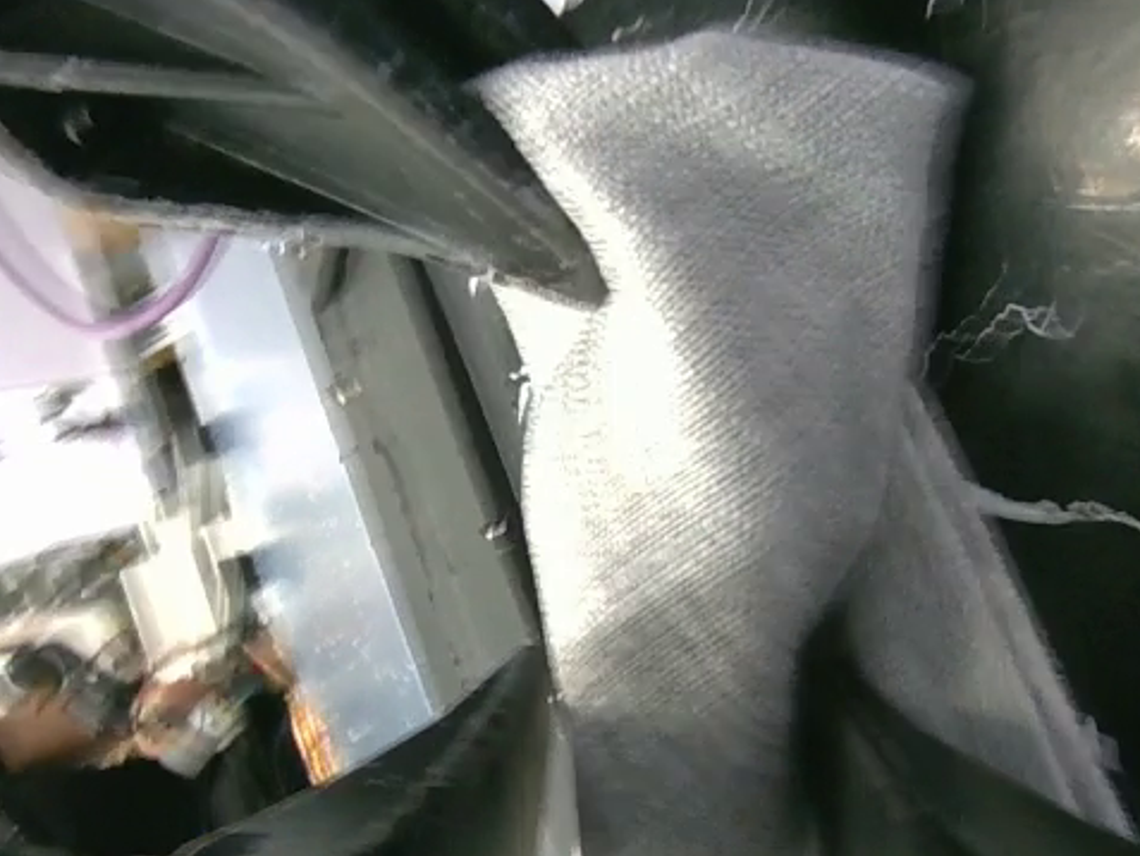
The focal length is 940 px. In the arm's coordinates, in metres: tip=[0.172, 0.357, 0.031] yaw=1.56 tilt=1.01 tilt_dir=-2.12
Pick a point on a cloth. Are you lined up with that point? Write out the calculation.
Cloth: pixel (739, 467)
Going straight down, the gripper lands at: (778, 631)
Error right in the image ≈ 0.027 m (measured in the arm's xy plane; from this camera angle, the point appears left of the landing spot)
Error up in the image ≈ 0.043 m
Image right, in the arm's axes = (cos(yaw), sin(yaw)) = (cos(1.56), sin(1.56)) = (0.011, 1.000)
Image up, in the arm's axes = (-sin(yaw), cos(yaw)) = (-1.000, 0.011)
Move = error right × image right + error up × image up = 0.027 × (0.011, 1.000) + 0.043 × (-1.000, 0.011) = (-0.043, 0.027) m
Target = tip + move = (0.172, 0.357) + (-0.043, 0.027) = (0.129, 0.384) m
Length of the move = √((-0.043)² + 0.027²) = 0.051 m
Lined up (within 0.02 m)? 0.051 ≥ 0.02, so no
